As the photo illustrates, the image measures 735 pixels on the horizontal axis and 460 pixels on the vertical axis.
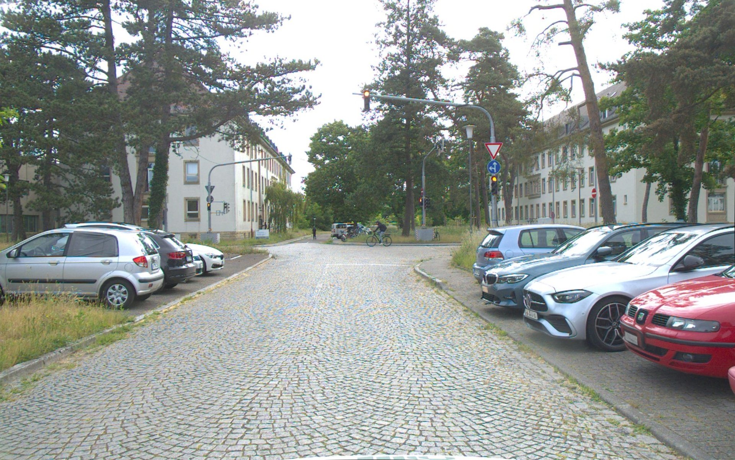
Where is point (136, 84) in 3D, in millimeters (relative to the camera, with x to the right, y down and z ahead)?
(-13288, -7531, 34614)

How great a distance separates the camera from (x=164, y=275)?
13.0 meters

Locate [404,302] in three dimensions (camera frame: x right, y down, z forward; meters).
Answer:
(0.62, 1.45, 12.39)

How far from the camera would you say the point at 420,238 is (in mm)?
49746

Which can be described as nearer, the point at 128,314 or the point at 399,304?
the point at 128,314

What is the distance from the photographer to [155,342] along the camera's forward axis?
8.64 m

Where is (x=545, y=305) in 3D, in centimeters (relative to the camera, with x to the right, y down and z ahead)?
(226, 100, 813)

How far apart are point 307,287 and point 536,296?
330 inches

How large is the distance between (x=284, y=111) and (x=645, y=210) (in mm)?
33694

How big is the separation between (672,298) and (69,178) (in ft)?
206

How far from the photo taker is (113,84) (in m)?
32.3

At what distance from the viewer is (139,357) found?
7.70 m

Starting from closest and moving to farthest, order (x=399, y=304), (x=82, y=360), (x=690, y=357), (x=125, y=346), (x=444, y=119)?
1. (x=690, y=357)
2. (x=82, y=360)
3. (x=125, y=346)
4. (x=399, y=304)
5. (x=444, y=119)

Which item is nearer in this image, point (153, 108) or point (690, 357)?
point (690, 357)

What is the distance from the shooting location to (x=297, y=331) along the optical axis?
29.6 feet

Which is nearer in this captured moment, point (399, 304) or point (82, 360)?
point (82, 360)

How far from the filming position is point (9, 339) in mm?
7840

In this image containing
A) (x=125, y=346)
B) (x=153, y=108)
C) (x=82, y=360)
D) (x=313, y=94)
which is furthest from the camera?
(x=313, y=94)

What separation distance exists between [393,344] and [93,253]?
6.93 meters

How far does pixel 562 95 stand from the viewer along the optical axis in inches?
1174

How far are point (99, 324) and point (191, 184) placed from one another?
173 feet

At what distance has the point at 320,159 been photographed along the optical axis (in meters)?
73.9

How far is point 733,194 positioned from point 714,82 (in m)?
57.9
